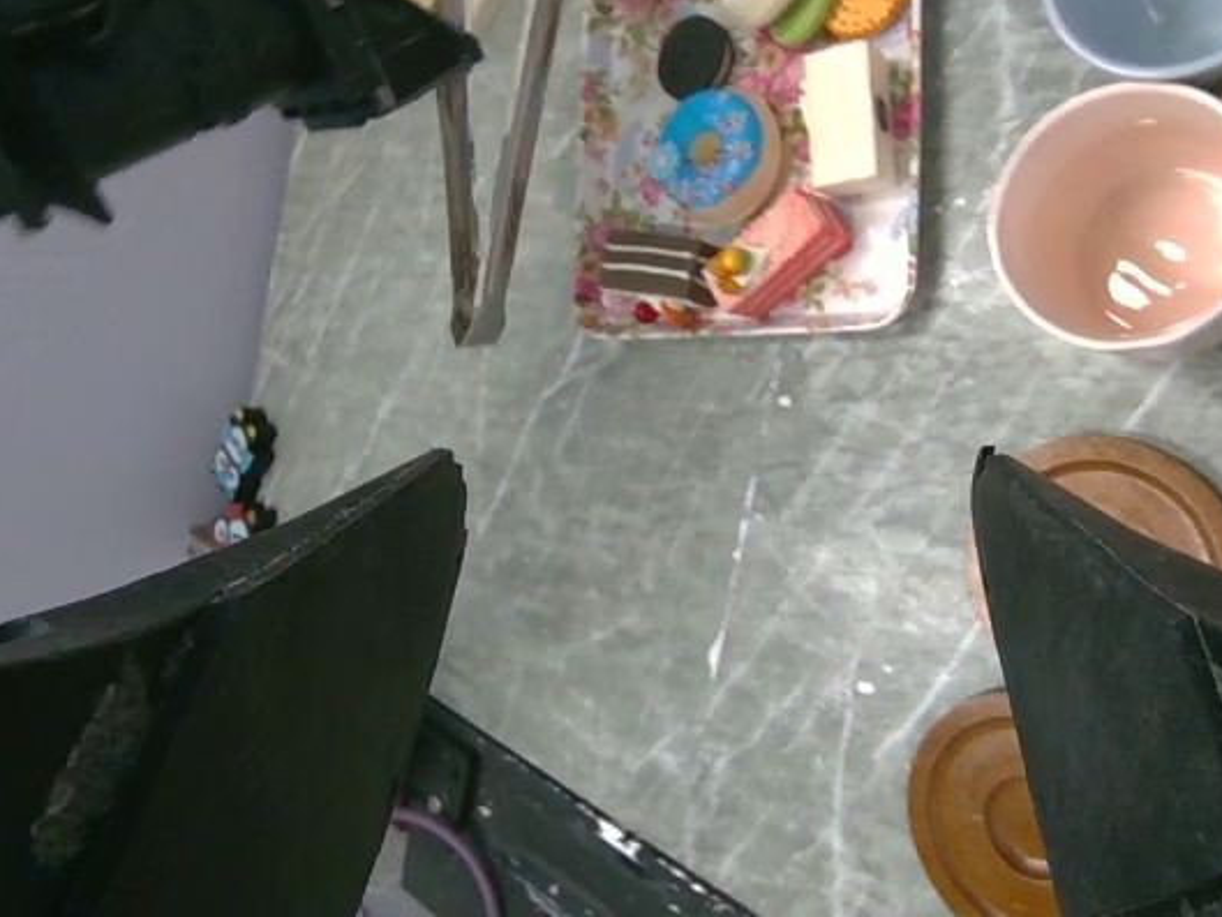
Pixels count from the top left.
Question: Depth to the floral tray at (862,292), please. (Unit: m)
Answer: 0.44

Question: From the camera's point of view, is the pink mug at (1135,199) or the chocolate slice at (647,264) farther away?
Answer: chocolate slice

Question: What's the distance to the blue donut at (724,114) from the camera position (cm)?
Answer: 45

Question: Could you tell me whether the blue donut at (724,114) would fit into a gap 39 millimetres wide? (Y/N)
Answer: N.

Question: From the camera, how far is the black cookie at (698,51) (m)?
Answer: 0.49

